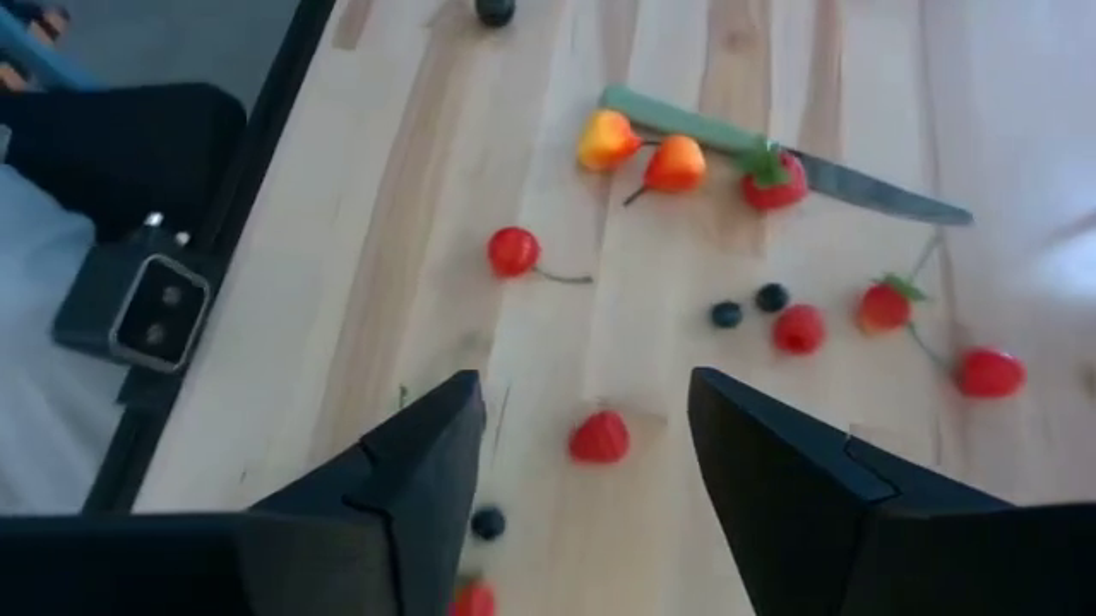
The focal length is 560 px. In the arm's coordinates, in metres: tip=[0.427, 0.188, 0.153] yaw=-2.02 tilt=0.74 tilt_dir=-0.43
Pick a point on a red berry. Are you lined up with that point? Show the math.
Red berry: pixel (600, 437)
Spot straight below the gripper: (572, 475)
Error right in the image ~ 0.013 m
Error up in the image ~ 0.015 m
Image right, in the arm's axes = (cos(yaw), sin(yaw)) = (cos(-2.02), sin(-2.02)) = (-0.434, -0.901)
Image up, in the arm's axes = (-sin(yaw), cos(yaw)) = (0.901, -0.434)
Move = error right * image right + error up * image up = 0.013 * (-0.434, -0.901) + 0.015 * (0.901, -0.434) = (0.008, -0.018) m
Goal = tip + move = (0.427, 0.188) + (0.008, -0.018) = (0.435, 0.170) m
Distance to move = sqrt(0.008**2 + (-0.018)**2) = 0.01970 m
Lined up (within 0.02 m)? 0.01970 < 0.02, so yes
